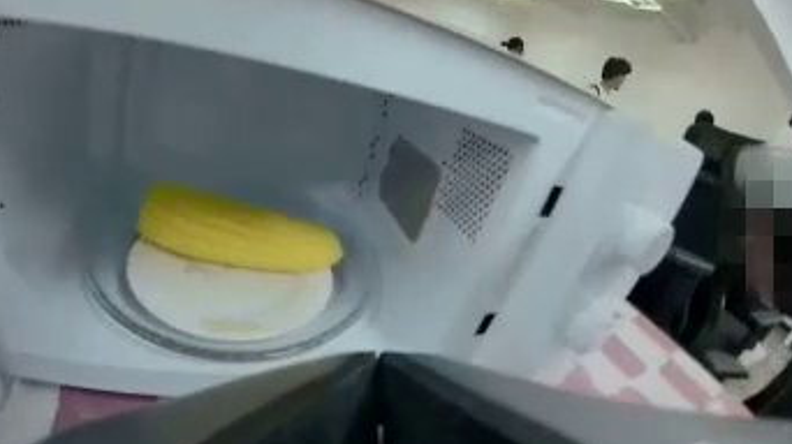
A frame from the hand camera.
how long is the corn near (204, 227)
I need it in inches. ~6 inches
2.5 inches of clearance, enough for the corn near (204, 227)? yes
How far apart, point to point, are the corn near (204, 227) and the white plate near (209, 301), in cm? ~5 centimetres
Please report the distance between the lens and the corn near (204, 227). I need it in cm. ~24 centimetres
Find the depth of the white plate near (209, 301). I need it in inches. ~8 inches
